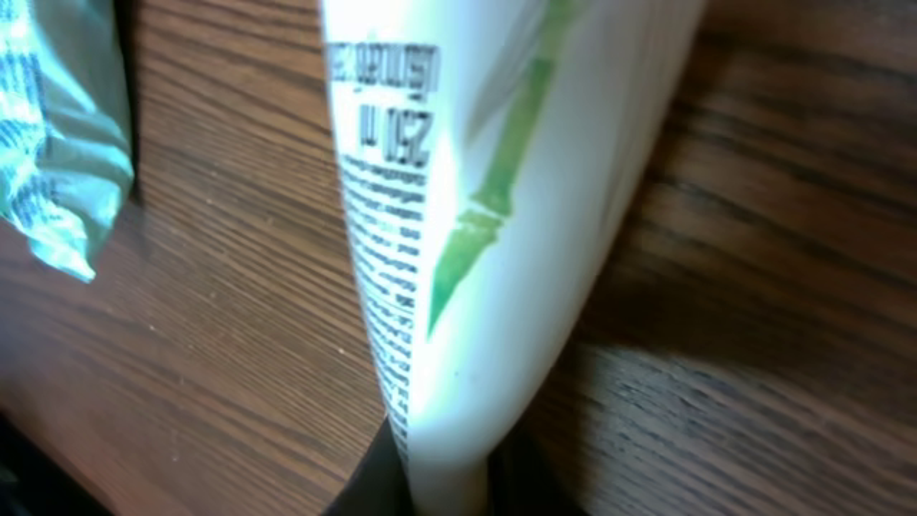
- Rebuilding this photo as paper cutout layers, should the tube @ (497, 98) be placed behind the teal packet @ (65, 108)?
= no
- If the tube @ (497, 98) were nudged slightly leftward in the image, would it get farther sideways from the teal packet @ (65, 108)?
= no
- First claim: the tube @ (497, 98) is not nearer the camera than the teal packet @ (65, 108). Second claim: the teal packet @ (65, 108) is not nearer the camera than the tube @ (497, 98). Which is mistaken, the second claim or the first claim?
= the first claim
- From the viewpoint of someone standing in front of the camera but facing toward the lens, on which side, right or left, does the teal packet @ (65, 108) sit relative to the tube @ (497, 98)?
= right
